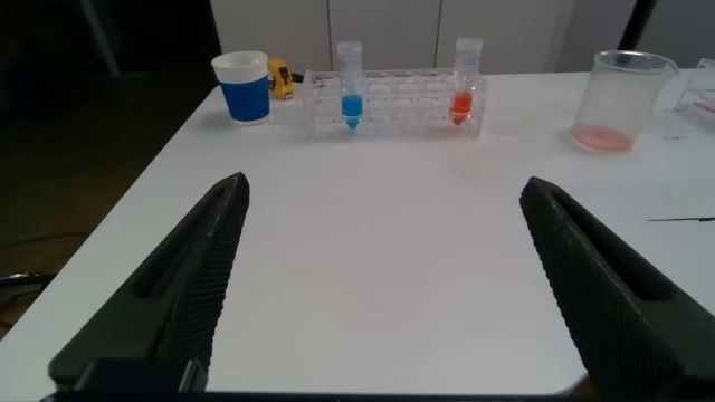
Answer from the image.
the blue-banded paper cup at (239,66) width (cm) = 6.3
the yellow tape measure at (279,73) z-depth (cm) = 59.6
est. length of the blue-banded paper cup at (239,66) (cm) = 10.7
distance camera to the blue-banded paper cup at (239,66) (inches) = 20.9
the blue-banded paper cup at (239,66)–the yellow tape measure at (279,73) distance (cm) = 8.1
